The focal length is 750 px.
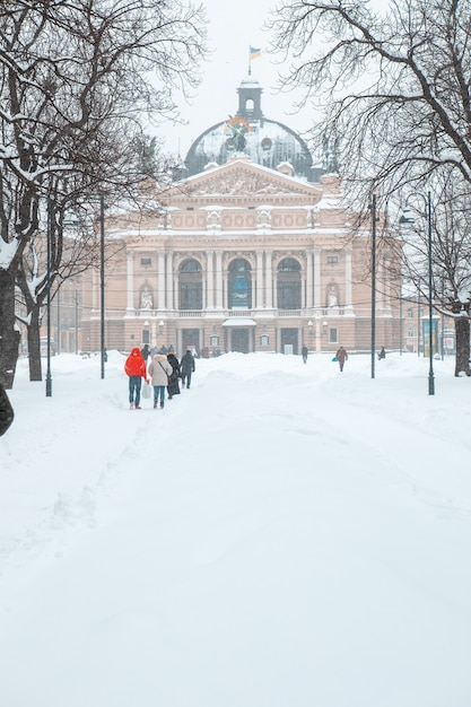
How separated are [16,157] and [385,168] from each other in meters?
9.95

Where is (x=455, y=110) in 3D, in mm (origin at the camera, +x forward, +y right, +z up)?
(18188, 5367, 5931)

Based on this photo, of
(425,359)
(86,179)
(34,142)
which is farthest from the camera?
(425,359)

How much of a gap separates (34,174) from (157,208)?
695 centimetres

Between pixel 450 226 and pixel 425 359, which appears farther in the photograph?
pixel 425 359

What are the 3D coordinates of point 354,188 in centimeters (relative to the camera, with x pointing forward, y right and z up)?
(1912, 304, 424)

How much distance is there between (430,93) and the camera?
57.2ft

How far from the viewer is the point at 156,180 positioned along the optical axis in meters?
17.6

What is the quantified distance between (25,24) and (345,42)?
822 centimetres

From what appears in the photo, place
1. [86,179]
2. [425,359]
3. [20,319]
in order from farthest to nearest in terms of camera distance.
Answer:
[425,359] → [20,319] → [86,179]

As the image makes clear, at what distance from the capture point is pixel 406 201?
20578 mm

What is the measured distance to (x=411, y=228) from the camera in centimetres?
2700

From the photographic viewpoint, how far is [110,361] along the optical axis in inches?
2207

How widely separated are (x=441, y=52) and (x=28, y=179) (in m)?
10.2

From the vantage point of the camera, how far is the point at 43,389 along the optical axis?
24.4m

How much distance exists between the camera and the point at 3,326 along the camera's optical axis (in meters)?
19.9

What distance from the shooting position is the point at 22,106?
20.9 meters

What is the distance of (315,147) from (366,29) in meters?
2.78

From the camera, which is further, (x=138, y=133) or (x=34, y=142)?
(x=138, y=133)

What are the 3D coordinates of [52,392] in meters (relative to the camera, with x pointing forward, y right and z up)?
(22.86, -5.60, -1.19)

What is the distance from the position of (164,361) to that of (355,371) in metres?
24.1

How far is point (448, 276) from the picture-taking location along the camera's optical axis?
28172 mm
